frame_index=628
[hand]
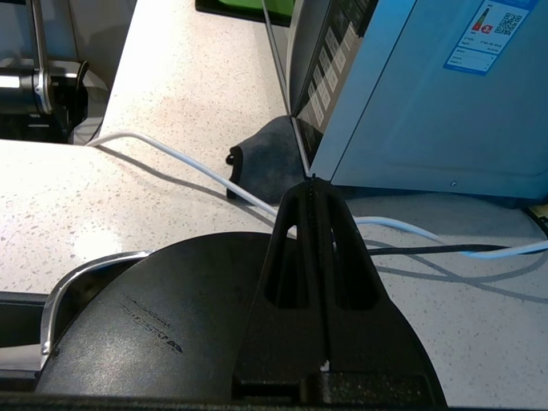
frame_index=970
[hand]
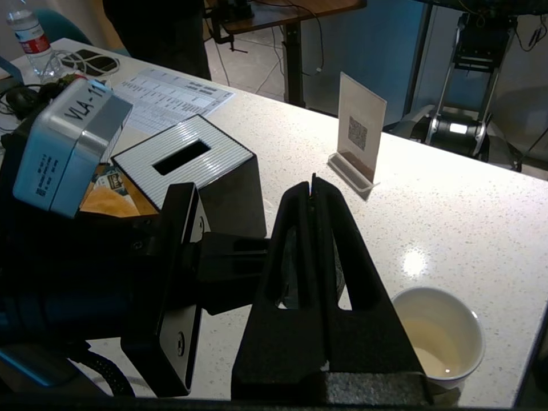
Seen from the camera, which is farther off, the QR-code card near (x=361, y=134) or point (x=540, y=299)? It's the QR-code card near (x=361, y=134).
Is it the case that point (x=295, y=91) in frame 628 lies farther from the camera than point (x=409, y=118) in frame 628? Yes
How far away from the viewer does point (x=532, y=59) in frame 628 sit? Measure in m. I'd estimate 0.316 m.
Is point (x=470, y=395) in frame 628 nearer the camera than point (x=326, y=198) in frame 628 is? No
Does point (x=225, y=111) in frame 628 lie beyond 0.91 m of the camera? No
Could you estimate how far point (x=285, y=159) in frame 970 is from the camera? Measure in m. Looks like 0.674 m.
